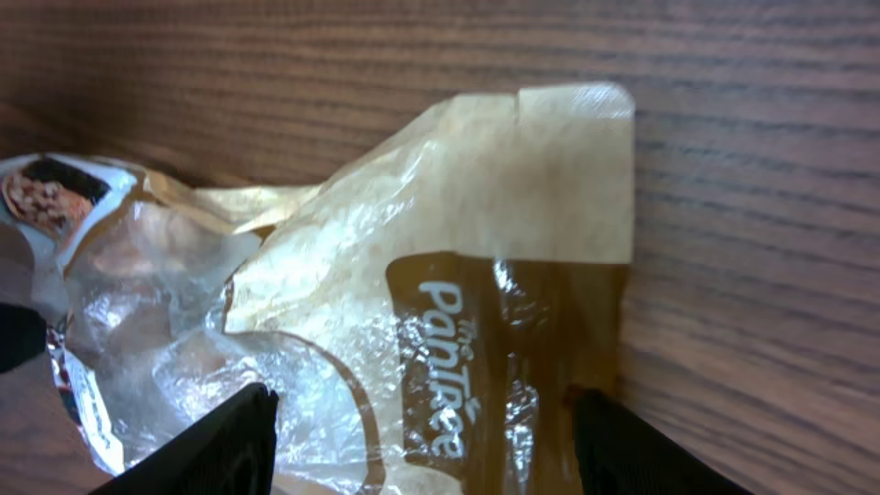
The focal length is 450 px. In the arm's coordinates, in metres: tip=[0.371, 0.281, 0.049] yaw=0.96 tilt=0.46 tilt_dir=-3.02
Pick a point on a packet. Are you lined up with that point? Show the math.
Packet: pixel (417, 304)
Spot straight below the gripper: (477, 351)
Error right in the picture ≈ -0.018 m
Error up in the picture ≈ 0.013 m
Picture right, in the arm's axes = (cos(yaw), sin(yaw)) = (cos(0.96), sin(0.96)) = (0.574, 0.819)
Picture up, in the arm's axes = (-sin(yaw), cos(yaw)) = (-0.819, 0.574)
Move = error right × picture right + error up × picture up = -0.018 × (0.574, 0.819) + 0.013 × (-0.819, 0.574) = (-0.021, -0.007) m
Target = tip + move = (0.371, 0.281) + (-0.021, -0.007) = (0.350, 0.274) m
Length of the move = √((-0.021)² + (-0.007)²) = 0.022 m
Lined up (within 0.02 m)? 0.022 ≥ 0.02, so no
